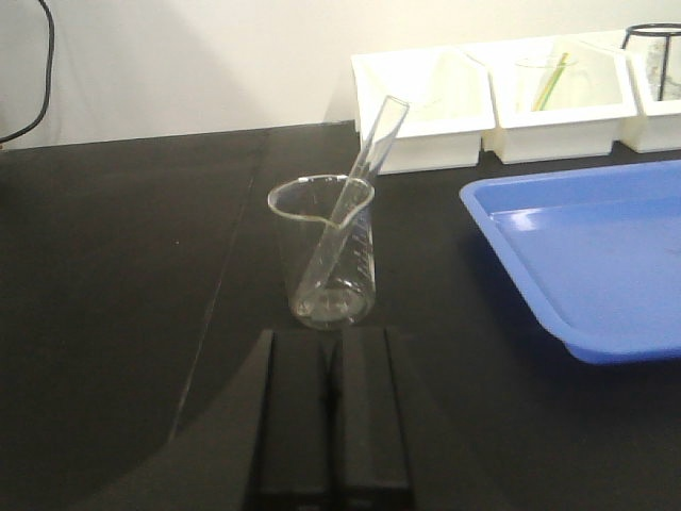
<question>Tell me how far into the scene point column 16, row 391 sits, measured from the camera. [millimetres]</question>
<answer>365 millimeters</answer>
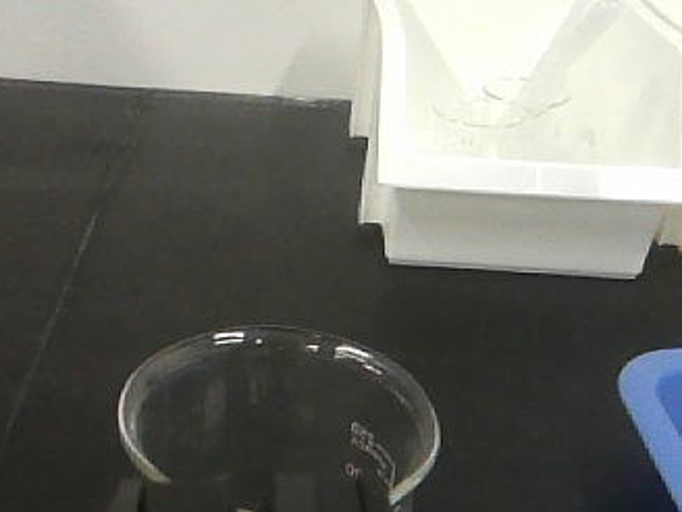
<question>Tell me how far into the scene point column 167, row 400 sits, measured from the camera. [millimetres]</question>
<answer>254 millimeters</answer>
